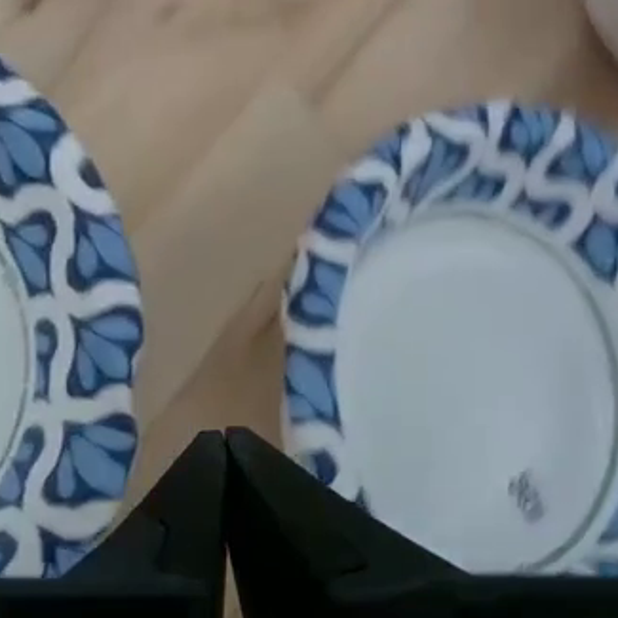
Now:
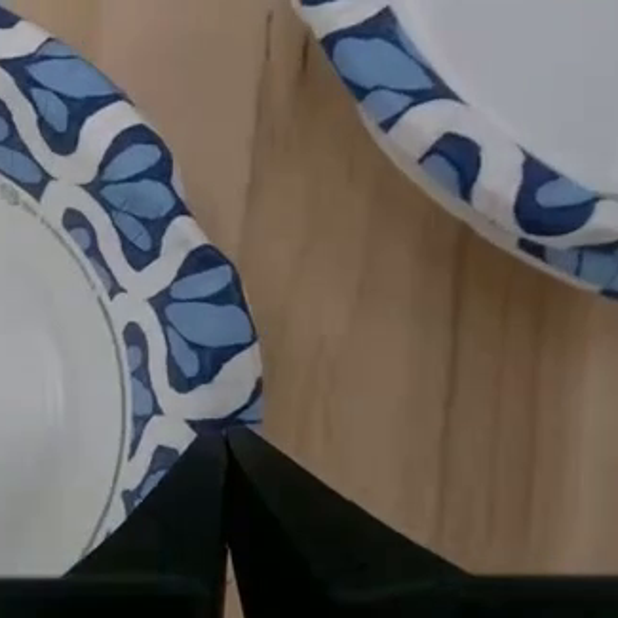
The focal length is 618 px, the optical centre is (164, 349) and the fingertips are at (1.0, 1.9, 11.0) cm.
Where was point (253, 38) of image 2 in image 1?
[244, 288]
